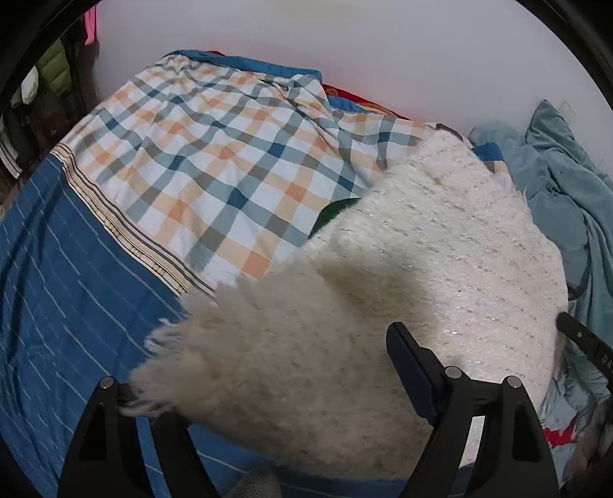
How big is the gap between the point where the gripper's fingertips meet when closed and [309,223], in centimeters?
23.5

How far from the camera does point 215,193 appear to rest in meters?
0.32

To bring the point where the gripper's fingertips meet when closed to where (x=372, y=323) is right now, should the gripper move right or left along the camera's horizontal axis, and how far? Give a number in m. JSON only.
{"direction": "right", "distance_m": 0.032}

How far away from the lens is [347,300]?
0.12 meters

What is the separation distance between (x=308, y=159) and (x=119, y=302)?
0.37 metres

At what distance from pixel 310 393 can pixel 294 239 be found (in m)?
0.25

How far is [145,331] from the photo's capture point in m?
0.22

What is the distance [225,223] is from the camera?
304mm

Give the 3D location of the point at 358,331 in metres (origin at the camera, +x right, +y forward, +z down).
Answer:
(0.024, 0.113, 0.034)

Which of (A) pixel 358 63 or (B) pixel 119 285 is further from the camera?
(A) pixel 358 63

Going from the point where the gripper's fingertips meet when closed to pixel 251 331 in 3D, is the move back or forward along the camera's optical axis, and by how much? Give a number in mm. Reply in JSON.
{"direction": "back", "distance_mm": 29}

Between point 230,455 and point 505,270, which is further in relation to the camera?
point 230,455

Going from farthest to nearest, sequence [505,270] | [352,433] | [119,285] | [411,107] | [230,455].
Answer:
1. [411,107]
2. [119,285]
3. [230,455]
4. [505,270]
5. [352,433]

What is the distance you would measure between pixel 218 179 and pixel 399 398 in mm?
354

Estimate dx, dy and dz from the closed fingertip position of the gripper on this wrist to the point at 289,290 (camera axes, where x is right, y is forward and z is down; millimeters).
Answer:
(-10, -13, -22)

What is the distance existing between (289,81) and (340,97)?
14.2 cm

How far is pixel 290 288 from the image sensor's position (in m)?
0.12

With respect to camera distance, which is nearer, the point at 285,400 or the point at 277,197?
the point at 285,400

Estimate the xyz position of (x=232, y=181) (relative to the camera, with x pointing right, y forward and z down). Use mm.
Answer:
(-119, 335, -126)

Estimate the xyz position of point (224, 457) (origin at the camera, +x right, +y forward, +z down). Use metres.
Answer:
(-0.095, 0.186, 0.215)

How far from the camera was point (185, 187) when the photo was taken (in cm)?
30.9

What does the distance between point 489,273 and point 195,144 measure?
0.45m

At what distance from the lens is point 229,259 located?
0.29 metres

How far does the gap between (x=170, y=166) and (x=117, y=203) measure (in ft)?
0.35

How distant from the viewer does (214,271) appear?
27.4 centimetres

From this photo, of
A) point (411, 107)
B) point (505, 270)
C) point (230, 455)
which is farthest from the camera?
point (411, 107)

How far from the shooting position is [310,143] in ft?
1.35
